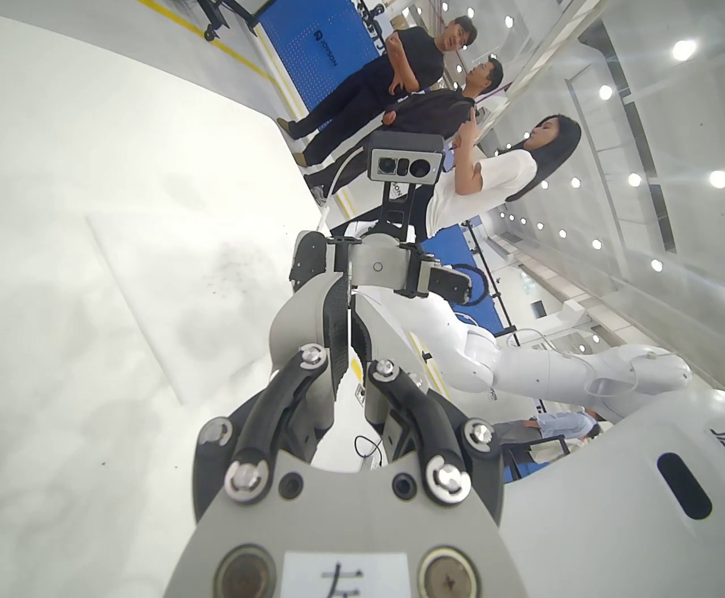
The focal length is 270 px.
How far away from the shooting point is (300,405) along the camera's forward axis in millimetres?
84

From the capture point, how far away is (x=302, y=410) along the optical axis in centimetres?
8.5

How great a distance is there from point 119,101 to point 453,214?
1.279 m

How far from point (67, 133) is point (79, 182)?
55 mm

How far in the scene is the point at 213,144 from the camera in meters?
0.430

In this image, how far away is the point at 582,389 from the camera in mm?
424

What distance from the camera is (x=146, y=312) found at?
0.257 metres

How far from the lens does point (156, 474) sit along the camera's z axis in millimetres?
218

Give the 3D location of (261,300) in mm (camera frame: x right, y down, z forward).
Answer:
(-135, 2, 405)

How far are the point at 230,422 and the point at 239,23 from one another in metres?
3.885

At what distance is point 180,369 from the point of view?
0.267m

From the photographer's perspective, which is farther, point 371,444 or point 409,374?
point 371,444

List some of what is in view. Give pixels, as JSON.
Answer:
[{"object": "thin clear sheet", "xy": [141, 317]}]

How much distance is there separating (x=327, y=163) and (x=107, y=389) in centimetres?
278.3

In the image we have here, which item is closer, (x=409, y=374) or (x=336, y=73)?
(x=409, y=374)

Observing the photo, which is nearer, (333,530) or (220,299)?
(333,530)

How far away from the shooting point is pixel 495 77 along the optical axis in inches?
64.05

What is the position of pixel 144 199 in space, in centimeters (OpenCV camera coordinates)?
(-23.4, -11.3, 29.3)
